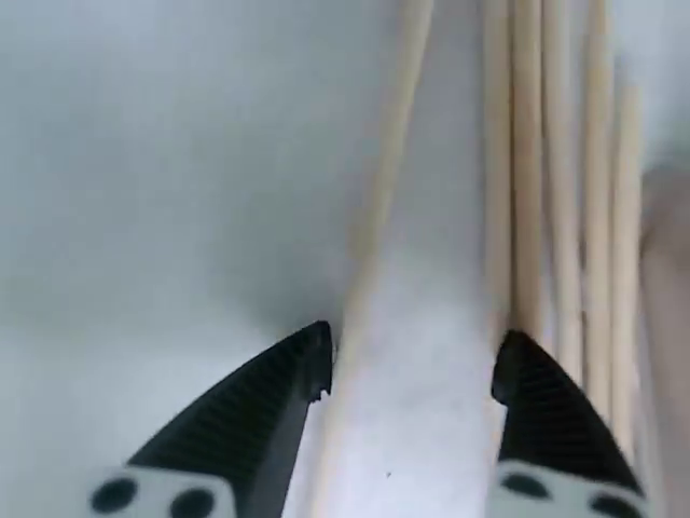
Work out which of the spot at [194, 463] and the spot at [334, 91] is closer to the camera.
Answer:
Should be the spot at [194, 463].
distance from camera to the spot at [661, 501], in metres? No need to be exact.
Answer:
I'd say 0.16 metres.
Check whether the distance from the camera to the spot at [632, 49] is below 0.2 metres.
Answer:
yes
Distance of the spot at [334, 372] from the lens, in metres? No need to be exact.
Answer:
It's roughly 0.15 metres from the lens.
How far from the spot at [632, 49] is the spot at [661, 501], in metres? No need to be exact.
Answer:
approx 0.14 metres
